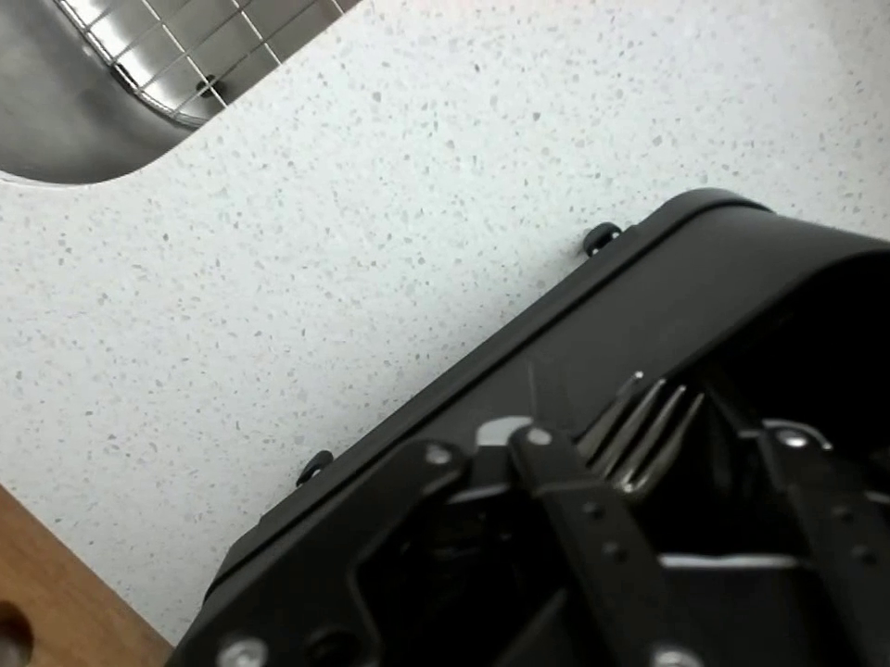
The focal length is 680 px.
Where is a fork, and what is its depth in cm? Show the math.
Pixel: (618, 443)
Opposite edges: (610, 403), (676, 456)
Size in pixels = √((676 - 610)² + (456 - 403)²) = 85 px
Physical size ≈ 1.8 cm
Depth = focal length · physical size / size in pixels = 680 · 1.8 / 85 = 14.4 cm
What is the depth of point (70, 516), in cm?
38.1
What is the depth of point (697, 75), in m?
0.324
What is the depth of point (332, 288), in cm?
34.8
